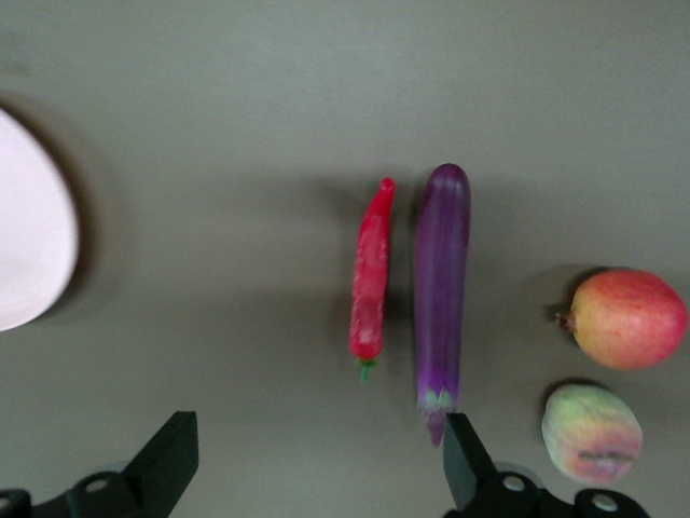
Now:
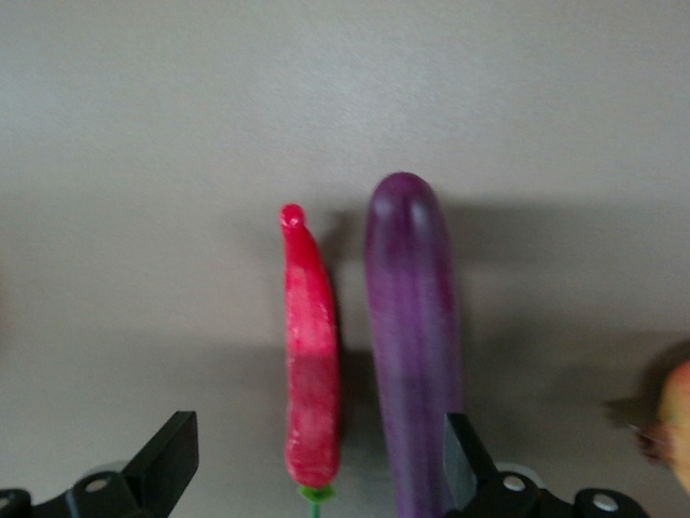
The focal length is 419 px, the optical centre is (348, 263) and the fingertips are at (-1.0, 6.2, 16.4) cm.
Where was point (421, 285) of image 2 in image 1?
[454, 229]
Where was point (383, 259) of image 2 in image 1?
[434, 213]
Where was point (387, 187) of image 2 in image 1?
[442, 171]
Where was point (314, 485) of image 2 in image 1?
[366, 356]
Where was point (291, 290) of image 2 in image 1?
[367, 230]
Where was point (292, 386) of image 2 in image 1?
[357, 293]
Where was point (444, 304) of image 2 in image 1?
[464, 242]
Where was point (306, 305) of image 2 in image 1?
[375, 240]
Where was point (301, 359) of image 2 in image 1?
[364, 276]
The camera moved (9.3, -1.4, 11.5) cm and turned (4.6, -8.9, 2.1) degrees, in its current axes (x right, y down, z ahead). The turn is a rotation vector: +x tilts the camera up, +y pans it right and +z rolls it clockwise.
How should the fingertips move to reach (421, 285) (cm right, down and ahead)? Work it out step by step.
In image 1: (454, 229)
Lens distortion: small
Corrected for the turn = (454, 229) rotated by (-4.6, 8.9, -2.1) degrees = (525, 257)
Parallax in x = 525 − 421 = 104 px
Pixels from centre = 525 − 348 = 177 px
Depth = (focal length × move right − pixels from centre × move ahead) ÷ parallax = (419 × 9.3 − 177 × 11.5) ÷ 104 = (3896.7 − 2035.5) ÷ 104 = 1861.2 ÷ 104 = 17.9 cm
Right of the camera = (x − centre x) × depth ÷ focal length = (421 − 348) × 17.9 ÷ 419 = 3.1 cm
Down from the camera = (y − centre y) × depth ÷ focal length = (285 − 263) × 17.9 ÷ 419 = 0.9 cm
Offset = (right, down, depth) − fingertips = (3.1, 0.9, 17.9) − (-1.0, 6.2, 16.4) = (4.1, -5.3, 1.5) cm
Is that point where the fingertips would close? no
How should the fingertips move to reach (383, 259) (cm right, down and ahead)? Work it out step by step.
In image 1: (434, 213)
Lens distortion: small
Corrected for the turn = (434, 213) rotated by (-4.6, 8.9, -2.1) degrees = (502, 241)
Parallax in x = 502 − 383 = 119 px
Pixels from centre = 502 − 348 = 154 px
Depth = (focal length × move right − pixels from centre × move ahead) ÷ parallax = (419 × 9.3 − 154 × 11.5) ÷ 119 = (3896.7 − 1771) ÷ 119 = 2125.7 ÷ 119 = 17.9 cm
Right of the camera = (x − centre x) × depth ÷ focal length = (383 − 348) × 17.9 ÷ 419 = 1.5 cm
Down from the camera = (y − centre y) × depth ÷ focal length = (259 − 263) × 17.9 ÷ 419 = -0.2 cm
Offset = (right, down, depth) − fingertips = (1.5, -0.2, 17.9) − (-1.0, 6.2, 16.4) = (2.5, -6.4, 1.5) cm
Is that point where the fingertips would close? no
